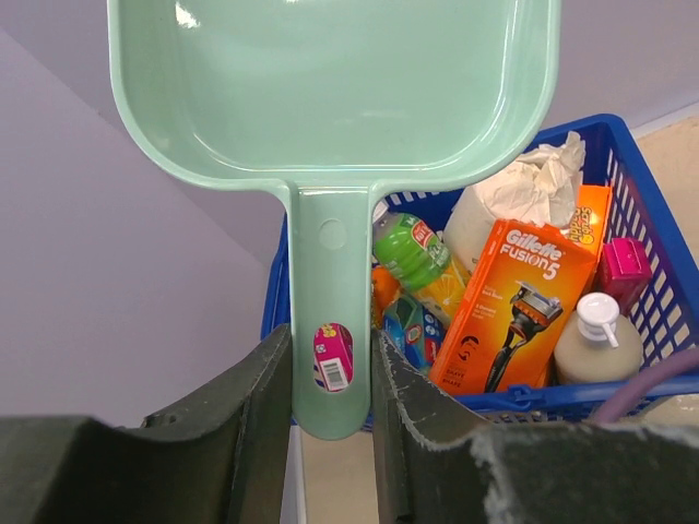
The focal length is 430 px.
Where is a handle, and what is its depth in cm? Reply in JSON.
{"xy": [329, 218], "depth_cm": 13.7}
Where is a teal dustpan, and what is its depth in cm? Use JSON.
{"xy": [326, 104], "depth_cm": 15.4}
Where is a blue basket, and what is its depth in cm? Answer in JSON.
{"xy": [666, 313], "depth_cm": 34.9}
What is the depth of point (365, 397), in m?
0.144
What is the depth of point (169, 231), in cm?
57.1
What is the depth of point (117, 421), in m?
0.397
